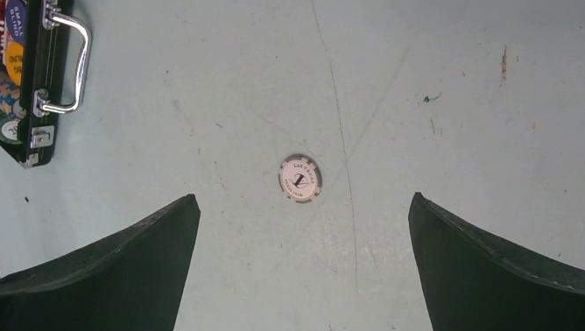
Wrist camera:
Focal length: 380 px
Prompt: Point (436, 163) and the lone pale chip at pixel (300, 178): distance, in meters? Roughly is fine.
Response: approx 0.11 meters

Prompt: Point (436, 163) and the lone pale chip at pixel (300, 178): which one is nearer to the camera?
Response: Point (436, 163) sits closer.

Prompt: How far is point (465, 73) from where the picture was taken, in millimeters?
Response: Its depth is about 234 millimeters.

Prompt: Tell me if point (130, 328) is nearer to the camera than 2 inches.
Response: No.

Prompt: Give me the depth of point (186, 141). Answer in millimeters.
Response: 372 millimeters, roughly.

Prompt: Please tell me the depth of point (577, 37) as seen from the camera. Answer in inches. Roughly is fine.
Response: Somewhere near 8 inches.

